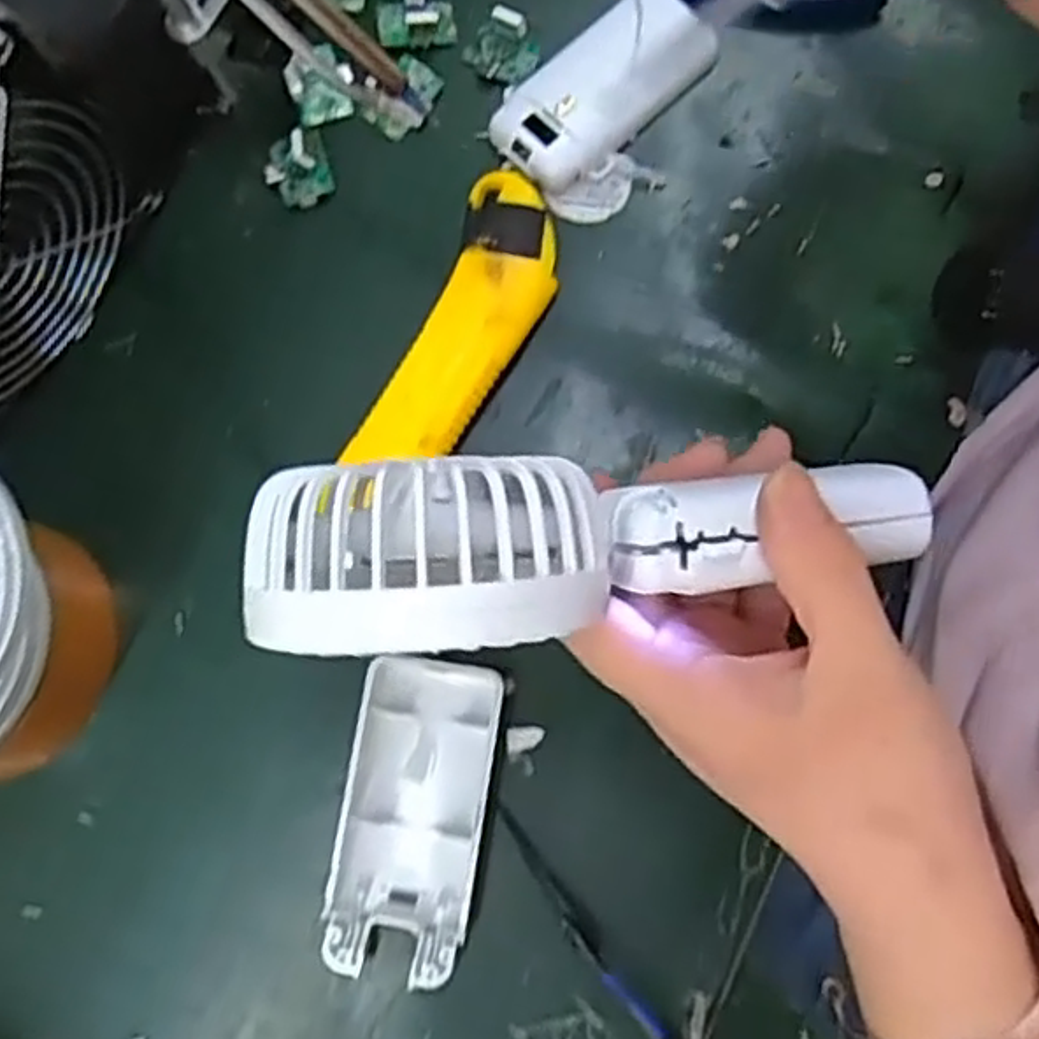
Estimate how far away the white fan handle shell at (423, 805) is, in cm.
33.7
